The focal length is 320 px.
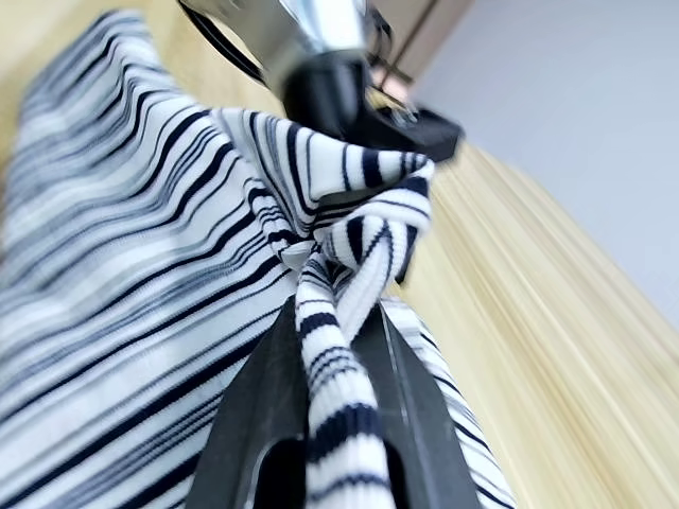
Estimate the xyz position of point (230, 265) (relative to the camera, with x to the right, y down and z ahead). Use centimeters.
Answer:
(-4.7, -0.4, 14.1)

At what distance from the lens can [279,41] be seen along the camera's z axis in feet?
0.555

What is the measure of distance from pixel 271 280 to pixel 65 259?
87mm

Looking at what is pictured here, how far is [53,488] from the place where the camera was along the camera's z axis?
0.096m

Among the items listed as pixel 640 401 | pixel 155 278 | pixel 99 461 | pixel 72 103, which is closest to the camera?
pixel 99 461

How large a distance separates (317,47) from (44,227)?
0.156 metres

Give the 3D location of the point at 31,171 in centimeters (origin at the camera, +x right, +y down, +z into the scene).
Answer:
(-15.2, -5.1, 15.8)

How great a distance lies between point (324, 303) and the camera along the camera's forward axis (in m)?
0.066

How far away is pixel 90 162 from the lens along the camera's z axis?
17.0 centimetres

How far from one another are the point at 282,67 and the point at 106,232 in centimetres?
12.3

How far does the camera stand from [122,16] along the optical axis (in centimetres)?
20.0

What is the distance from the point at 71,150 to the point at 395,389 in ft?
0.687

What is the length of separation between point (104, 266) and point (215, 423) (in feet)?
0.370

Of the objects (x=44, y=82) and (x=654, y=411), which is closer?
(x=44, y=82)

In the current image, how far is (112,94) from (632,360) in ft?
1.898

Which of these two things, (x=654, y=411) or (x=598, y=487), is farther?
(x=654, y=411)

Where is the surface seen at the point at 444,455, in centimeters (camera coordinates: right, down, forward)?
(1.8, 3.1, 5.5)

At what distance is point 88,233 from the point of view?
0.479 ft

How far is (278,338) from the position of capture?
0.220 feet

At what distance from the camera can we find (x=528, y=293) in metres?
0.378

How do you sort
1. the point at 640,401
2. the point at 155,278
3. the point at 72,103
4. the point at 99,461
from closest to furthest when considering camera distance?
1. the point at 99,461
2. the point at 155,278
3. the point at 72,103
4. the point at 640,401

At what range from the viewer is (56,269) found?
133 millimetres

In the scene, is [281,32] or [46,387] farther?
[281,32]
